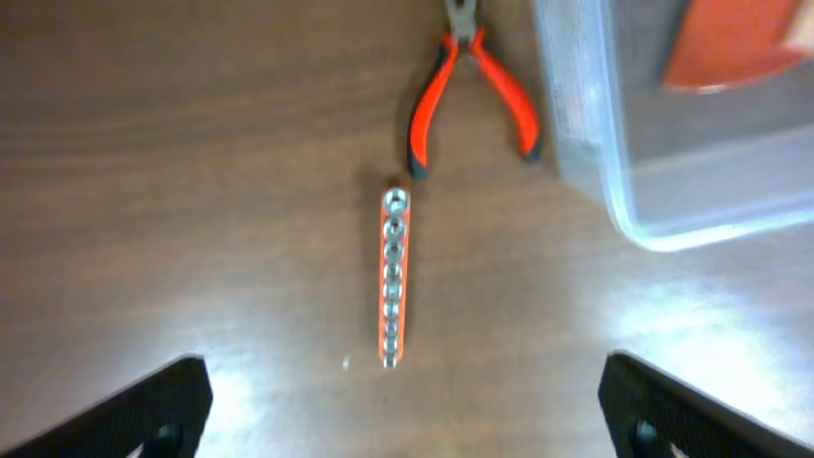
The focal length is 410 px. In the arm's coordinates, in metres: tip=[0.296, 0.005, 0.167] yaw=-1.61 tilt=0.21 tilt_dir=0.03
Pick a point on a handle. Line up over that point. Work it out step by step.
Handle: at (448, 55)
Going straight down, the gripper lands at: (411, 217)
Offset right in the picture ~ 0.020 m
Offset up in the picture ~ 0.096 m
Picture right, in the arm's axes = (cos(yaw), sin(yaw)) = (cos(-1.61), sin(-1.61)) = (-0.039, -0.999)
Picture up, in the arm's axes = (-sin(yaw), cos(yaw)) = (0.999, -0.039)
Move = offset right * picture right + offset up * picture up = 0.020 * (-0.039, -0.999) + 0.096 * (0.999, -0.039) = (0.095, -0.024) m
Goal = tip + move = (0.296, 0.005) + (0.095, -0.024) = (0.391, -0.019) m
Length of the move = sqrt(0.095**2 + (-0.024)**2) = 0.098 m
Lined up before moving (within 0.02 m)? 0.098 >= 0.02, so no
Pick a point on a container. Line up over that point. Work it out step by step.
Container: at (693, 163)
Going straight down, the gripper lands at: (411, 217)
Offset right in the picture ~ 0.179 m
Offset up in the picture ~ 0.036 m
Picture right, in the arm's axes = (cos(yaw), sin(yaw)) = (cos(-1.61), sin(-1.61)) = (-0.039, -0.999)
Picture up, in the arm's axes = (-sin(yaw), cos(yaw)) = (0.999, -0.039)
Move = offset right * picture right + offset up * picture up = 0.179 * (-0.039, -0.999) + 0.036 * (0.999, -0.039) = (0.029, -0.180) m
Goal = tip + move = (0.296, 0.005) + (0.029, -0.180) = (0.325, -0.175) m
Length of the move = sqrt(0.029**2 + (-0.180)**2) = 0.182 m
Lined up before moving (within 0.02 m)? 0.182 >= 0.02, so no
